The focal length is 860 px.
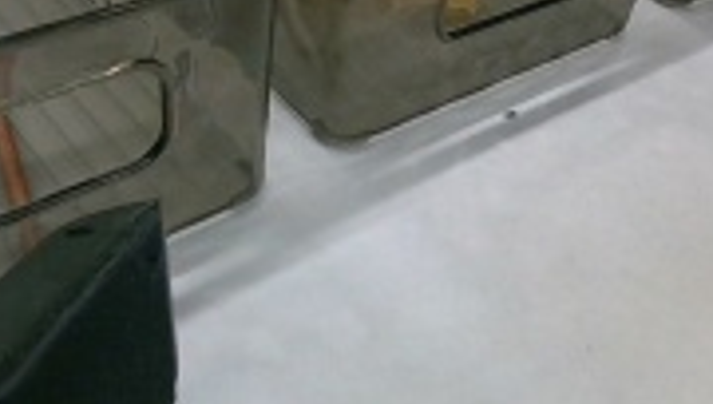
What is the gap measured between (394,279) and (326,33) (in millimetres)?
72

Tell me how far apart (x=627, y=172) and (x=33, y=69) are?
0.186 meters

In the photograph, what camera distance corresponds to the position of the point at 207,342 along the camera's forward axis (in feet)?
0.699

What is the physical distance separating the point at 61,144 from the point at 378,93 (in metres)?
0.091

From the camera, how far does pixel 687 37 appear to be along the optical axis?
1.126 ft

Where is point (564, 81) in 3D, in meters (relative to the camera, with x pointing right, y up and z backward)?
(0.077, 0.045, -0.310)

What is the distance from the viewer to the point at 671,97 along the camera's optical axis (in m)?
0.312

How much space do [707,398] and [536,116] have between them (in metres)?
0.115

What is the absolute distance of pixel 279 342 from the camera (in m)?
0.215

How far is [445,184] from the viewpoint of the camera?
0.864 feet

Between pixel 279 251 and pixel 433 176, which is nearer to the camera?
pixel 279 251

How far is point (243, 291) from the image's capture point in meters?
0.225

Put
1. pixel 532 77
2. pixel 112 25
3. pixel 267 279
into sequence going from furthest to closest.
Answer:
1. pixel 532 77
2. pixel 267 279
3. pixel 112 25

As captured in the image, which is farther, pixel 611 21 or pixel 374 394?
pixel 611 21

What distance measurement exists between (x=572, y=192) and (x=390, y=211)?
0.198ft

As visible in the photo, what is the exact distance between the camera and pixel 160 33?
18.6cm

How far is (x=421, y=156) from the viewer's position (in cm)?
27.1

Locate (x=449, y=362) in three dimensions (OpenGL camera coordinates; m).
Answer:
(0.024, -0.040, -0.216)

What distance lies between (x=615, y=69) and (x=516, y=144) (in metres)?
0.069

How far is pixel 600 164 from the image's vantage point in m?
0.278

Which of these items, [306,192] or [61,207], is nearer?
[61,207]

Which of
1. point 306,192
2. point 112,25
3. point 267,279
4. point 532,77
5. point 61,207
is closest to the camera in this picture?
point 112,25

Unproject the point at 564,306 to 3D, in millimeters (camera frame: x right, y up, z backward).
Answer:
(57, -29, -233)
